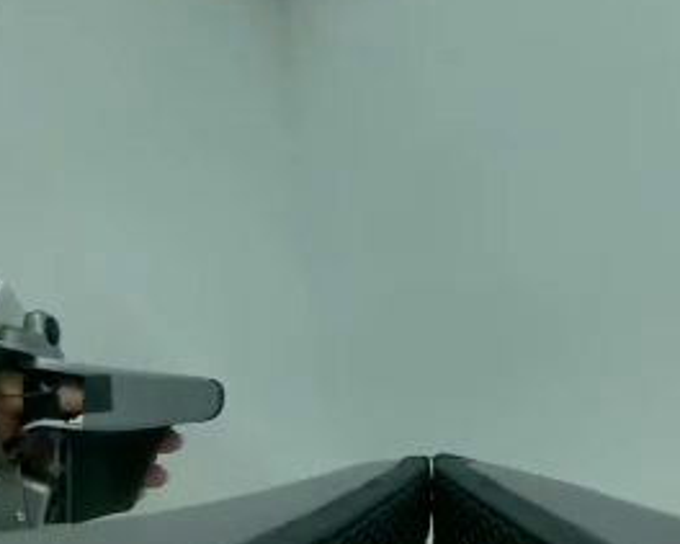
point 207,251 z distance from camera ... 0.90 m
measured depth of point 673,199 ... 0.46 m
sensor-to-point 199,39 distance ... 0.96 m
